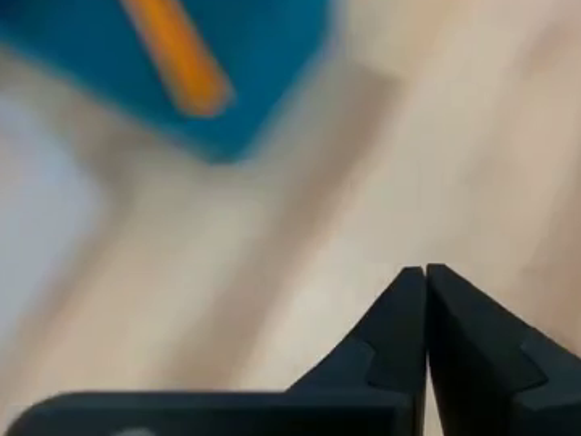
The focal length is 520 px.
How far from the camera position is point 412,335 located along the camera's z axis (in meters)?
0.072

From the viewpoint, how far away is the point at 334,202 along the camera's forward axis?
0.258 meters

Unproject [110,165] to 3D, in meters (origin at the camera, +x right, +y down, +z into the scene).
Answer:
(-0.091, -0.027, 0.285)

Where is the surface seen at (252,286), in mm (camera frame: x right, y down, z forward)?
(-17, 32, 254)

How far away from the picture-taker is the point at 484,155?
251 mm

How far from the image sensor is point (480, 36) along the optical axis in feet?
0.883

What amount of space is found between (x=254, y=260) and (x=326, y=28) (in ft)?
0.390

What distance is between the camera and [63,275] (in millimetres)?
272

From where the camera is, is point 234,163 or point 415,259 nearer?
point 415,259

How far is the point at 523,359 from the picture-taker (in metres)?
0.062

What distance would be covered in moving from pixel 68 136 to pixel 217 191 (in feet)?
0.287

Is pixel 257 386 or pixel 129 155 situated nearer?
pixel 257 386

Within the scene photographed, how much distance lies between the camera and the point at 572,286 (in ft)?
0.742

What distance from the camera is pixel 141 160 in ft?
0.927

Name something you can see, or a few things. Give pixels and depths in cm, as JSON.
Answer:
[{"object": "orange pencil", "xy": [150, 7], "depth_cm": 27.9}]

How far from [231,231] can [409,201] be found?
88 mm

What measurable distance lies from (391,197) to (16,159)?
19.5cm
